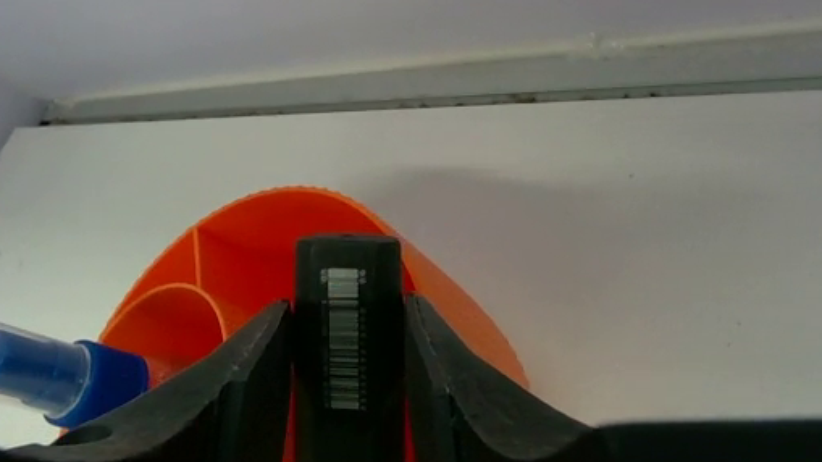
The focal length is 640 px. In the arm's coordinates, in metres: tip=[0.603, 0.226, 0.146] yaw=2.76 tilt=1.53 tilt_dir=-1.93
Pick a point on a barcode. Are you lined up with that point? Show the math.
Barcode: at (349, 388)
Where the gripper would land, going straight down: (347, 313)
Error right in the picture ≈ 0.002 m
Error up in the picture ≈ -0.019 m
Picture right, in the arm's axes = (cos(yaw), sin(yaw)) = (cos(2.76), sin(2.76)) = (-0.928, 0.372)
Picture up, in the arm's axes = (-sin(yaw), cos(yaw)) = (-0.372, -0.928)
Move = error right · picture right + error up · picture up = 0.002 · (-0.928, 0.372) + (-0.019) · (-0.372, -0.928) = (0.005, 0.018) m
Goal = tip + move = (0.603, 0.226) + (0.005, 0.018) = (0.608, 0.244) m
Length of the move = √(0.005² + 0.018²) = 0.019 m
Lined up (within 0.02 m)? 0.019 < 0.02, so yes
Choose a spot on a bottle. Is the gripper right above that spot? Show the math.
Bottle: at (41, 372)
Where the gripper would land, going straight down: (347, 313)
Error right in the picture ≈ -0.066 m
Error up in the picture ≈ -0.009 m
Picture right, in the arm's axes = (cos(yaw), sin(yaw)) = (cos(2.76), sin(2.76)) = (-0.928, 0.372)
Picture up, in the arm's axes = (-sin(yaw), cos(yaw)) = (-0.372, -0.928)
Move = error right · picture right + error up · picture up = -0.066 · (-0.928, 0.372) + (-0.009) · (-0.372, -0.928) = (0.065, -0.016) m
Goal = tip + move = (0.603, 0.226) + (0.065, -0.016) = (0.668, 0.210) m
Length of the move = √(0.065² + (-0.016)²) = 0.067 m
Lined up (within 0.02 m)? 0.067 ≥ 0.02, so no
